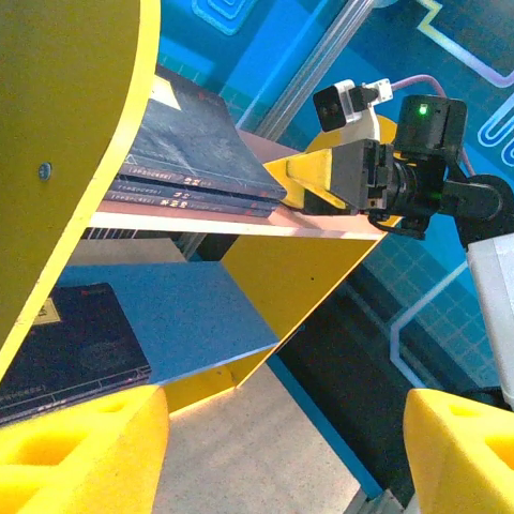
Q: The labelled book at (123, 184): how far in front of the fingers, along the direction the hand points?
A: 0.17 m
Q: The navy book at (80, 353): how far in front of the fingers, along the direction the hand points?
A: 0.27 m
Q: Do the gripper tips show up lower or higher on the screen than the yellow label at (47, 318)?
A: Lower
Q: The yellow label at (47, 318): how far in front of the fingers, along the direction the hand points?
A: 0.29 m
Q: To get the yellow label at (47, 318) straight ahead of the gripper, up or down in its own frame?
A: Down
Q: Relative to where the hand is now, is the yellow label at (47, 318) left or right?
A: Left
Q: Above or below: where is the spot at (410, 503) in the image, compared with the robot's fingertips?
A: Below
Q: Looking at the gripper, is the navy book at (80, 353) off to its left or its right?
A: Left
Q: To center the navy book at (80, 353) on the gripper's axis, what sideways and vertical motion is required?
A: 0.22 m to the left and 0.22 m down
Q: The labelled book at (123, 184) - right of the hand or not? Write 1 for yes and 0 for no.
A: 0
